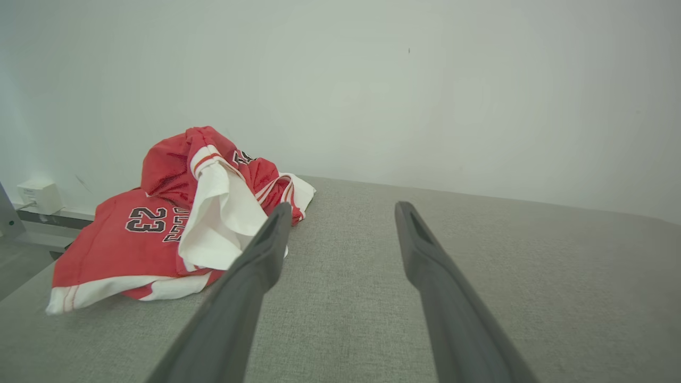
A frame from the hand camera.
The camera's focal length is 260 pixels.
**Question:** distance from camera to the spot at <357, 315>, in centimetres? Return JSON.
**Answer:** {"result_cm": 22.6}

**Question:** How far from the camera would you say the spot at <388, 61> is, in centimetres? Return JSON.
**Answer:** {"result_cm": 54.7}

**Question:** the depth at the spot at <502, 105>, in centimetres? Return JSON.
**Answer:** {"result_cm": 57.2}

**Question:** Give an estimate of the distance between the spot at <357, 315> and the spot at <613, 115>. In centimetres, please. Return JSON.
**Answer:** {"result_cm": 77.7}

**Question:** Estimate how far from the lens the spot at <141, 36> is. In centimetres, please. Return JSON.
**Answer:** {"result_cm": 54.1}

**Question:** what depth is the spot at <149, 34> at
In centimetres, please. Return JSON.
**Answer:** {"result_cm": 53.9}

